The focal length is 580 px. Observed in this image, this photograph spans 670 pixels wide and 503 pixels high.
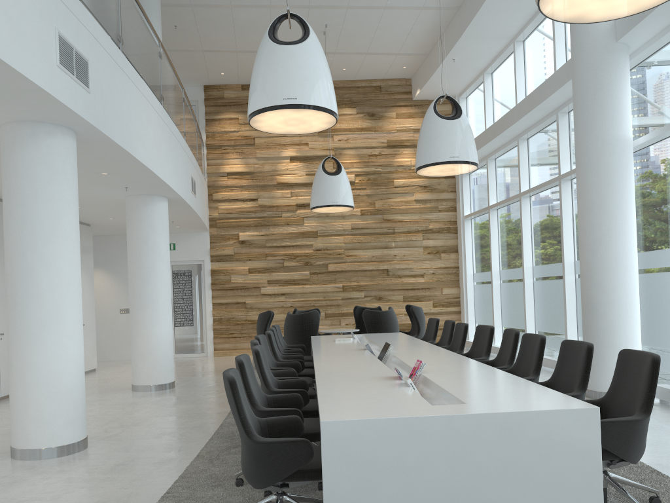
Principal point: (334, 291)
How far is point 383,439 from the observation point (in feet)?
10.0

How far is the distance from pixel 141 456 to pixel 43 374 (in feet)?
3.85

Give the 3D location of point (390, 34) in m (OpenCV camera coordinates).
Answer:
(1.14, -5.28, 11.91)

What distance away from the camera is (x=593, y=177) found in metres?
7.04

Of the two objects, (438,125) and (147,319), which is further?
(147,319)

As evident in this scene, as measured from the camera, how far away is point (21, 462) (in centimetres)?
525

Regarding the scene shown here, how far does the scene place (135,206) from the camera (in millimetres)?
9127

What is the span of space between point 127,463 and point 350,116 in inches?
442

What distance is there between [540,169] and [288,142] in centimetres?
638

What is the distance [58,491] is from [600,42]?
7.40 metres

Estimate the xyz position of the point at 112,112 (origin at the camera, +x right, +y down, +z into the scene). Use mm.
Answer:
(-2325, -1870, 6055)

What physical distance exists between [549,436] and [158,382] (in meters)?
7.24

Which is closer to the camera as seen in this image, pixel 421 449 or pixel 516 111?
pixel 421 449

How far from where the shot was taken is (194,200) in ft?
36.2

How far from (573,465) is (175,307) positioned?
1249 cm

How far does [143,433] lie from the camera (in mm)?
6220

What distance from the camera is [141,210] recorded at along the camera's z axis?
29.9ft

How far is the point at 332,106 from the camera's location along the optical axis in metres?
5.42

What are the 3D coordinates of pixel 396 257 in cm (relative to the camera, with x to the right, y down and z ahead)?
(153, -84, 1438)

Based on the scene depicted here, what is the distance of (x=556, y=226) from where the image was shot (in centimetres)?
997

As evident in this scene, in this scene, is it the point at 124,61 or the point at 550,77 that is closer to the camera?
the point at 124,61

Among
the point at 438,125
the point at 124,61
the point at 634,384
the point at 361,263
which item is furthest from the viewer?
the point at 361,263

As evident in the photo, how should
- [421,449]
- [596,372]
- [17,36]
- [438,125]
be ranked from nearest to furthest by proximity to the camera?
[421,449], [17,36], [596,372], [438,125]
